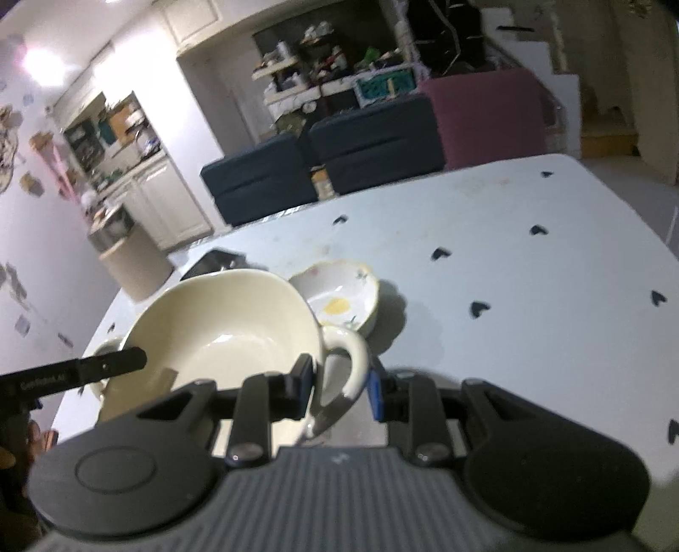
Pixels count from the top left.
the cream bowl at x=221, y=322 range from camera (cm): 21.4
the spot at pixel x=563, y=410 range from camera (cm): 22.0
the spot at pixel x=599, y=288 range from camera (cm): 28.4
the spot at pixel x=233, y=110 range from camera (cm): 199.0
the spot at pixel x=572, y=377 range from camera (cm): 23.6
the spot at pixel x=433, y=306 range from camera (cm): 36.3
